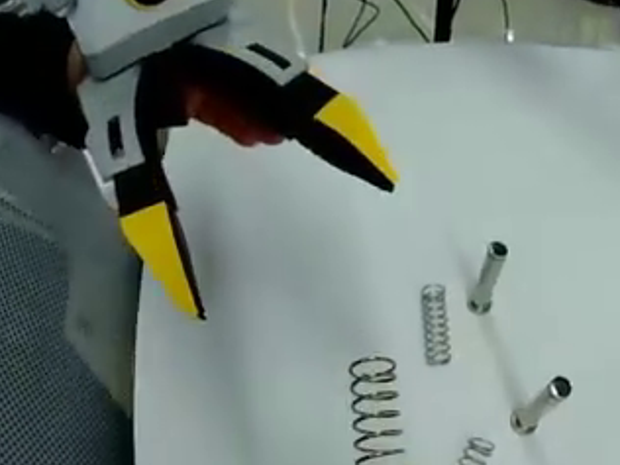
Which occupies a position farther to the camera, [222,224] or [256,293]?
[222,224]

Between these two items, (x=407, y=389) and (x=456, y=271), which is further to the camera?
(x=456, y=271)

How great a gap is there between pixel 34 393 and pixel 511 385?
11.71 inches

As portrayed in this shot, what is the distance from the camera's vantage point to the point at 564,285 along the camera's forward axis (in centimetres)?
25.4

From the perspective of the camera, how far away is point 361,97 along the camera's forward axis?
45.1cm

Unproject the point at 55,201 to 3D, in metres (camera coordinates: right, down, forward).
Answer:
(-0.198, -0.033, 0.281)

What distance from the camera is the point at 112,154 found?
0.548 feet

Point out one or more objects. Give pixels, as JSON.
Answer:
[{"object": "coiled wire spring", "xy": [373, 411]}]

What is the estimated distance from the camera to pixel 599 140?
14.48 inches

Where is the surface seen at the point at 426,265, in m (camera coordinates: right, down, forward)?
(0.081, 0.022, 0.281)

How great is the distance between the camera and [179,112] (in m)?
0.229

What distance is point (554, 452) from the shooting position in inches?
7.04

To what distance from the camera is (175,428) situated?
22.6 cm

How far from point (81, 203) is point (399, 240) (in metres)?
0.257

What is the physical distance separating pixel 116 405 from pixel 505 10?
11.656 feet

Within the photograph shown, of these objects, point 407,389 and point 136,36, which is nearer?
point 136,36

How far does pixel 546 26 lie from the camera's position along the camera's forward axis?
8.333 feet

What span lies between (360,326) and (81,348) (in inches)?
7.89
